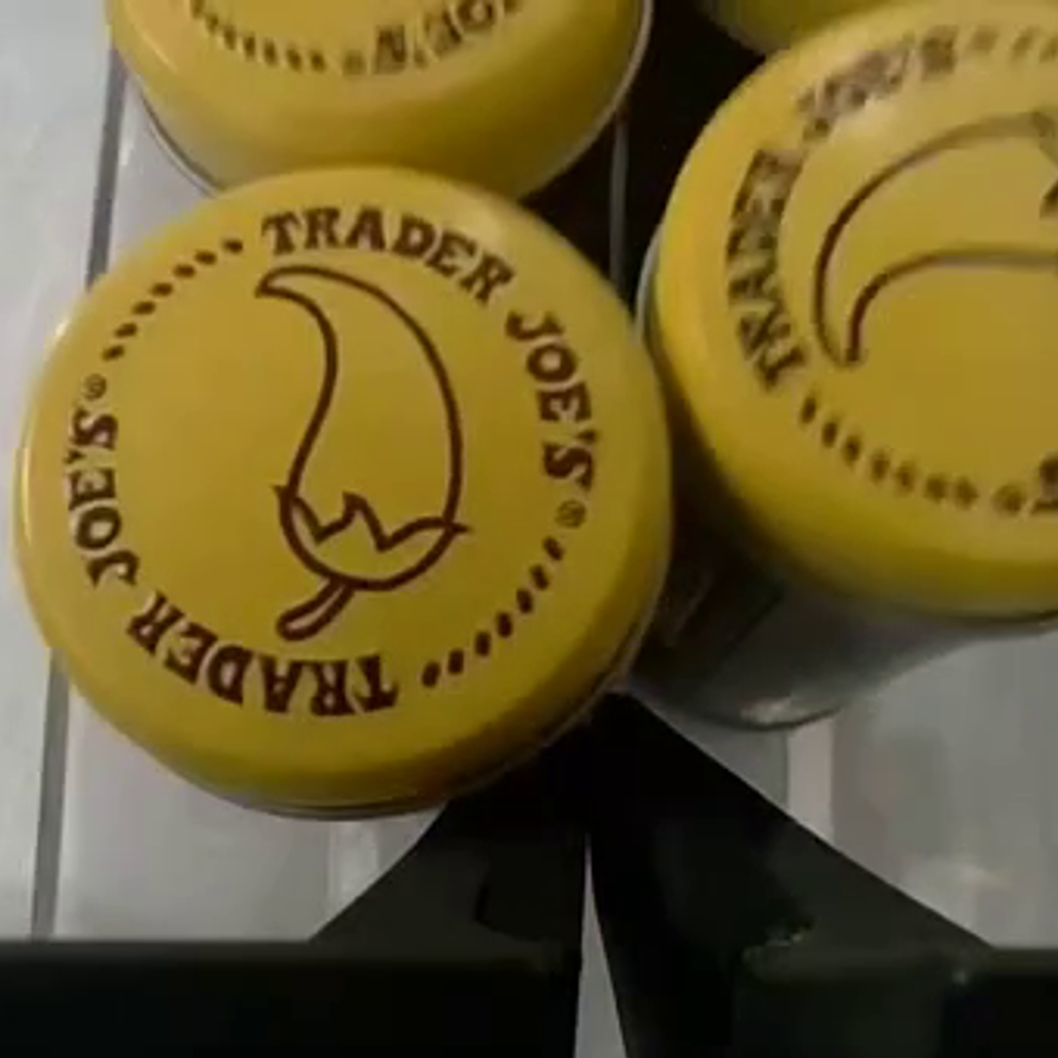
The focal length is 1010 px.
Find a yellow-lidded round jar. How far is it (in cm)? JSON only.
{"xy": [452, 88], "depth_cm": 7.8}
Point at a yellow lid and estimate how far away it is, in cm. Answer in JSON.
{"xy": [1000, 278], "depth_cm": 7.0}
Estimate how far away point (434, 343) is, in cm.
7.3
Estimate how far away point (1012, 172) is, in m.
0.071
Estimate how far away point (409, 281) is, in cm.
7.4
